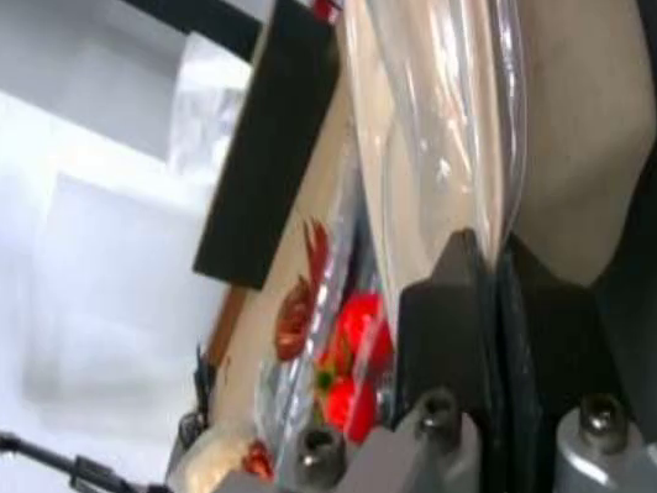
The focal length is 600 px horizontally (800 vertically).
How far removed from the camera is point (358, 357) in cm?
32.1

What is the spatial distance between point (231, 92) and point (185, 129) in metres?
0.06

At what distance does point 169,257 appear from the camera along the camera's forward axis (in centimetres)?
79.2

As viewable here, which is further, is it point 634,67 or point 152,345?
point 152,345

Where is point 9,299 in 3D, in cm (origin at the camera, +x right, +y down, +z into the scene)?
(-40.7, 5.2, 85.6)

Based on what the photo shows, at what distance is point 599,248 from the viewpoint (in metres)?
0.16

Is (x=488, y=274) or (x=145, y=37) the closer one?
(x=488, y=274)

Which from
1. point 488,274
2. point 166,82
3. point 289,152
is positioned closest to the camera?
point 488,274

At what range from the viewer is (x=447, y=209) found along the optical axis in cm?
14.5

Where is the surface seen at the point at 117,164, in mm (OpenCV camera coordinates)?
(-237, -70, 738)

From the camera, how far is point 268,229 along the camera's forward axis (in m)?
0.68

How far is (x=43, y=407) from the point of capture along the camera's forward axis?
3.135ft

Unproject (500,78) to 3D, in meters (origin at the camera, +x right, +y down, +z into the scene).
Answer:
(0.038, -0.028, 0.127)

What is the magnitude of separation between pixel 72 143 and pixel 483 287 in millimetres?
707

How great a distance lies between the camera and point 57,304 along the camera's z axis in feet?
2.83

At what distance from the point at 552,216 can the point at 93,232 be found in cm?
70.4

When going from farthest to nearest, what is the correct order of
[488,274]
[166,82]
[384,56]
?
[166,82] > [384,56] > [488,274]

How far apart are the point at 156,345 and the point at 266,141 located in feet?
1.20

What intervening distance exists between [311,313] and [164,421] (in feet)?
2.05

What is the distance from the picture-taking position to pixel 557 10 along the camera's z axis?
139 millimetres

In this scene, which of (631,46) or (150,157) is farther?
(150,157)

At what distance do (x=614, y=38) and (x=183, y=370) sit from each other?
842mm

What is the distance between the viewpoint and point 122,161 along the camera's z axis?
738mm
